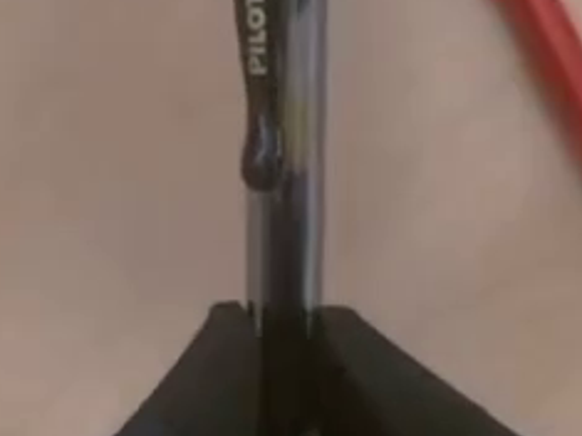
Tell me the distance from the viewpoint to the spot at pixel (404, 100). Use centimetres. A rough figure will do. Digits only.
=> 12
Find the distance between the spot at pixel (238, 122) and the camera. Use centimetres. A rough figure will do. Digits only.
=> 12
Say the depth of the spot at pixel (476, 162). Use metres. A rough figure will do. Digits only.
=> 0.13
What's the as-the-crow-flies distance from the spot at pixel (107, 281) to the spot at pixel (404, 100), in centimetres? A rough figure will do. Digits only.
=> 5
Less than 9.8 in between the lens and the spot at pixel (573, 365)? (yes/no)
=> yes
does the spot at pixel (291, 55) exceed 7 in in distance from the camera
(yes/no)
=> no
